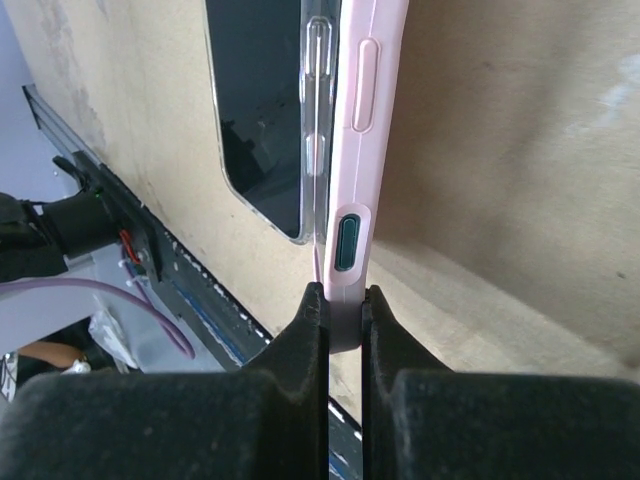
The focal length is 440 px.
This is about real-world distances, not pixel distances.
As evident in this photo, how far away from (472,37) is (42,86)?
62.3 centimetres

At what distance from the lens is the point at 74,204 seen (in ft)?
1.518

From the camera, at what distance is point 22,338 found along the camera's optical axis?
0.986 m

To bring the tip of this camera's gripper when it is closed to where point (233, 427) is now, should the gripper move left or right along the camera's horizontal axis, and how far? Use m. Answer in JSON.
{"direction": "left", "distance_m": 0.016}

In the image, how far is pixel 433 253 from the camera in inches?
6.24

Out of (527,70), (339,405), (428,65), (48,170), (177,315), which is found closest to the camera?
(339,405)

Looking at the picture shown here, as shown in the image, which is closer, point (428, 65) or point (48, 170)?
point (428, 65)

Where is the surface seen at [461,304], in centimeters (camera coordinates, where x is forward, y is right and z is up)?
(15.7, 5.3, -2.4)

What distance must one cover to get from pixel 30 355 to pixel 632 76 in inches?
63.20

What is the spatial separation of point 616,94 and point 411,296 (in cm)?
10.6

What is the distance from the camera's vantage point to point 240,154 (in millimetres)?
224

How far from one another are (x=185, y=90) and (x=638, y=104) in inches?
9.26

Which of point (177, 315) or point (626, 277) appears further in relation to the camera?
point (177, 315)

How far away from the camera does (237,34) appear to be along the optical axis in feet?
0.625

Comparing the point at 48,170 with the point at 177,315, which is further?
the point at 48,170

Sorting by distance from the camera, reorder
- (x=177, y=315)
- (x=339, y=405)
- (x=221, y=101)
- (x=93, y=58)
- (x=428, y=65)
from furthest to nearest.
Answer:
(x=177, y=315)
(x=93, y=58)
(x=221, y=101)
(x=428, y=65)
(x=339, y=405)

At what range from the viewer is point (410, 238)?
0.165 meters

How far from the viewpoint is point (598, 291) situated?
0.374ft

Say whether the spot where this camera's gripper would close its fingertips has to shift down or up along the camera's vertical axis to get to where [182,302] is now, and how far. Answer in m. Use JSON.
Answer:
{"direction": "down", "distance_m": 0.046}

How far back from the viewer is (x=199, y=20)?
0.219 meters

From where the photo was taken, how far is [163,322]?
0.521m

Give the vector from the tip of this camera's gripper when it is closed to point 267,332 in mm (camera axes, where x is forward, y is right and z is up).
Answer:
(174, -48, -51)

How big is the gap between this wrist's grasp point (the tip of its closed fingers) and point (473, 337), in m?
0.053

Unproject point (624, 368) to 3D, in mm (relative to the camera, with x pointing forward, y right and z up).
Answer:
(117, 87, -37)

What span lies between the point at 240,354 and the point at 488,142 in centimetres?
30.8

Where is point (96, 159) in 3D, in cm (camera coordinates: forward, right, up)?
(50.6, -25.0, 9.0)
